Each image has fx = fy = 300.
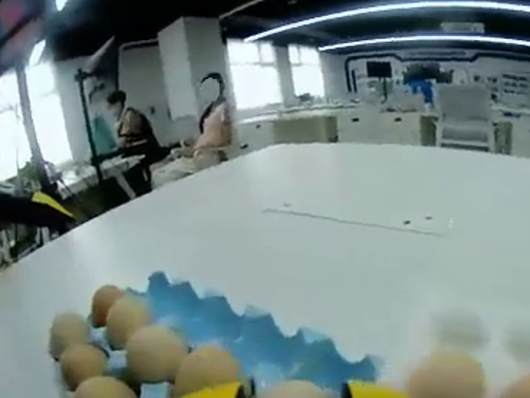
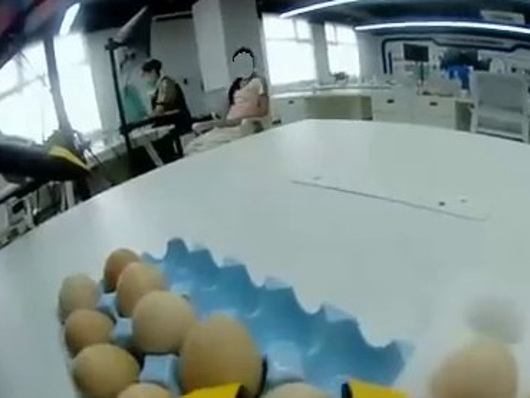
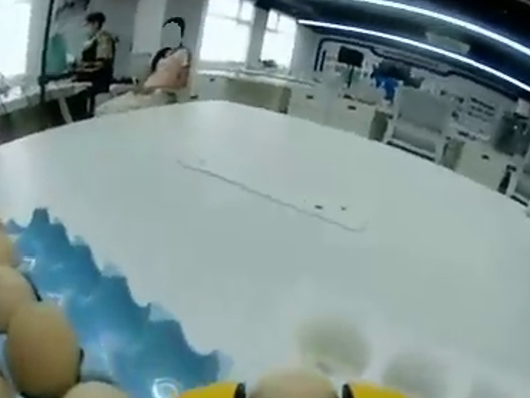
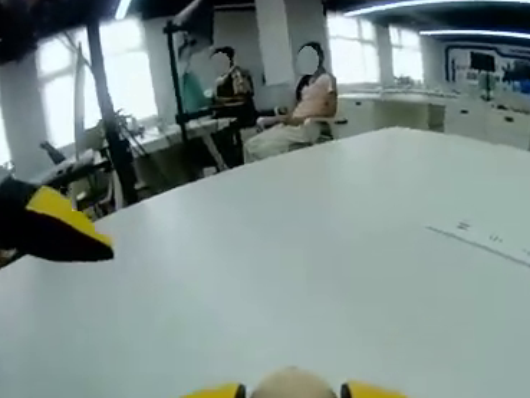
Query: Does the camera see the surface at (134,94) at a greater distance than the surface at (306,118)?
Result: yes
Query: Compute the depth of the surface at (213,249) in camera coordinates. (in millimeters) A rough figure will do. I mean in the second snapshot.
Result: 320 mm
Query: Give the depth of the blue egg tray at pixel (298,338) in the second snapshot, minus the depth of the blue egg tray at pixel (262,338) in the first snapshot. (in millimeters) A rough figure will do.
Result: -26 mm
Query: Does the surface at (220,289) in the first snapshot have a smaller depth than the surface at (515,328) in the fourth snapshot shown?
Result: no
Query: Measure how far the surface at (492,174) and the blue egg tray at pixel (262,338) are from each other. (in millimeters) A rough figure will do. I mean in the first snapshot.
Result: 604 mm
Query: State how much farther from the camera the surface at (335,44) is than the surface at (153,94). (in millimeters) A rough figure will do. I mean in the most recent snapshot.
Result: 843 mm
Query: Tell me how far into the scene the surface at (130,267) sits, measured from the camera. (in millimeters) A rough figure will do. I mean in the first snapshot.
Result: 384 mm
